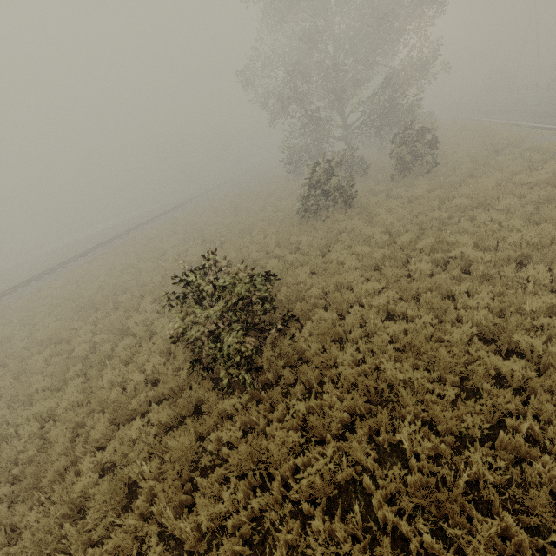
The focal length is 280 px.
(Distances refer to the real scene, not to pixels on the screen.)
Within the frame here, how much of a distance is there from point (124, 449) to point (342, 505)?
4.48m

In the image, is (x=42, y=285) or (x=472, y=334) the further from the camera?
(x=42, y=285)

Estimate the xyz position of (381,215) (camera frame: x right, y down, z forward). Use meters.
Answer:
(4.55, -2.76, 12.18)

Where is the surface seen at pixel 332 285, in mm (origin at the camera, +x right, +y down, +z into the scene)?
(1704, 232, 8727)

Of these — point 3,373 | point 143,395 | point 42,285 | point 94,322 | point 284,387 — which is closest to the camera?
point 284,387

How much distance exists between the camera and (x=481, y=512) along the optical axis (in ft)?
11.7

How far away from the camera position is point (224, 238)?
17578 millimetres

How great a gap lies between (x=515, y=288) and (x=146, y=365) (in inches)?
387

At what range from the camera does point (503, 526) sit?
3.26 metres

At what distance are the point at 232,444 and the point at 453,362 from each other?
4.48m

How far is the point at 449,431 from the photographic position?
4.47 meters

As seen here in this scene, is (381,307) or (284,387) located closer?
(284,387)

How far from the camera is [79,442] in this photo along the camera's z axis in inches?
253

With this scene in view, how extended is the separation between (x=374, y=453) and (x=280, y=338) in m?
3.48

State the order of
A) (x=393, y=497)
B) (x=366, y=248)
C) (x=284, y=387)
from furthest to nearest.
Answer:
(x=366, y=248), (x=284, y=387), (x=393, y=497)

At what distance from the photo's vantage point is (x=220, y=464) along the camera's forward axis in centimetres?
521

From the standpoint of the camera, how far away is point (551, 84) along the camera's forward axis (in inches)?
1286

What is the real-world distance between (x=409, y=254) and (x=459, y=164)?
10.7 meters

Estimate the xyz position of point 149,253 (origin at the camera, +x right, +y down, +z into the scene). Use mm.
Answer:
(-9687, -1872, 21016)

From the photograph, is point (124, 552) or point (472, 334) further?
point (472, 334)

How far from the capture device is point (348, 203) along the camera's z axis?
14648 millimetres
